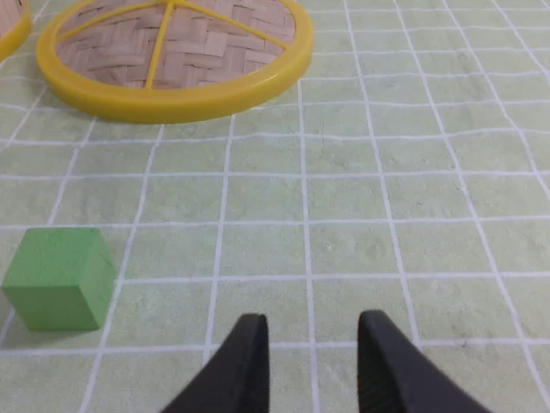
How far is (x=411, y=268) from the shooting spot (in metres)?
0.277

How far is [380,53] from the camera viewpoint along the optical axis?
0.442 metres

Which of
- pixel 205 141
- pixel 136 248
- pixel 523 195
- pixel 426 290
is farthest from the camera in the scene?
pixel 205 141

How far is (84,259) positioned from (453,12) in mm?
408

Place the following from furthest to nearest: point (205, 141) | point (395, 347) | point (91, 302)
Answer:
1. point (205, 141)
2. point (91, 302)
3. point (395, 347)

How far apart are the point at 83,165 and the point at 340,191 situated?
165 mm

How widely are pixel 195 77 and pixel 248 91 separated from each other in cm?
4.0

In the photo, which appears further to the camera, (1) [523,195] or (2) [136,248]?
(1) [523,195]

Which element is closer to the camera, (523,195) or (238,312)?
(238,312)

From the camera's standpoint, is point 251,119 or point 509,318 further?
point 251,119

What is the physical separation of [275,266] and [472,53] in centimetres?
27.5

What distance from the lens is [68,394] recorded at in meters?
0.232

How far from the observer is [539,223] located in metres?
0.298

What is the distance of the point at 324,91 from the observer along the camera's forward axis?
401mm

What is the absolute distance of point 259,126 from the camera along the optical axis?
371 millimetres

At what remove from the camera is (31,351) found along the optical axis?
248 mm

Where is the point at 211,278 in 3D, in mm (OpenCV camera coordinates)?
(-33, 37, 276)

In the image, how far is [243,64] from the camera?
0.396 meters

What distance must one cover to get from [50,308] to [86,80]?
201 mm

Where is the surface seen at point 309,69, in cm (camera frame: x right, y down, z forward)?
(2.8, -10.9, 42.5)

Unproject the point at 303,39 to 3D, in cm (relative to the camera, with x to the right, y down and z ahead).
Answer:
(2.3, -13.4, 42.9)

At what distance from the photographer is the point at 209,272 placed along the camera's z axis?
10.99 inches

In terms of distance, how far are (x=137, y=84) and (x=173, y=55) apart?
37mm
